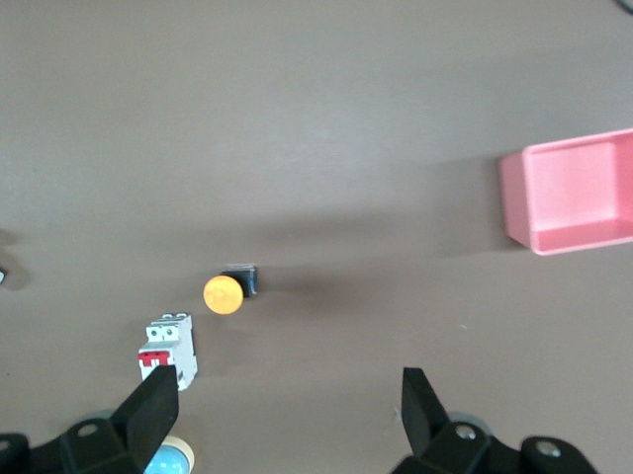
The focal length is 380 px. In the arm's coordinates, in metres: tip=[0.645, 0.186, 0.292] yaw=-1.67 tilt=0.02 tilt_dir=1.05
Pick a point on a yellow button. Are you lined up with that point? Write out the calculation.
Yellow button: at (223, 293)
Going straight down, the gripper lands at: (312, 262)
Gap right in the picture ≈ -0.087 m
Gap up in the picture ≈ -0.017 m
Picture right, in the arm's axes = (cos(yaw), sin(yaw)) = (cos(-1.67), sin(-1.67)) = (-0.099, -0.995)
Picture up, in the arm's axes = (-sin(yaw), cos(yaw)) = (0.995, -0.099)
Move = gap right × picture right + gap up × picture up = -0.087 × (-0.099, -0.995) + (-0.017) × (0.995, -0.099) = (-0.008, 0.088) m
Goal = tip + move = (0.645, 0.186) + (-0.008, 0.088) = (0.637, 0.274) m
Length of the move = √((-0.008)² + 0.088²) = 0.088 m
Lined up (within 0.02 m)? 0.088 ≥ 0.02, so no
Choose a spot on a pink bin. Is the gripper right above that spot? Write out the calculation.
Pink bin: at (568, 188)
Going straight down, the gripper lands at: (312, 262)
Gap right in the picture ≈ 0.298 m
Gap up in the picture ≈ 0.083 m
Picture right, in the arm's axes = (cos(yaw), sin(yaw)) = (cos(-1.67), sin(-1.67)) = (-0.099, -0.995)
Picture up, in the arm's axes = (-sin(yaw), cos(yaw)) = (0.995, -0.099)
Move = gap right × picture right + gap up × picture up = 0.298 × (-0.099, -0.995) + 0.083 × (0.995, -0.099) = (0.053, -0.305) m
Goal = tip + move = (0.645, 0.186) + (0.053, -0.305) = (0.698, -0.119) m
Length of the move = √(0.053² + (-0.305)²) = 0.310 m
Lined up (within 0.02 m)? 0.310 ≥ 0.02, so no
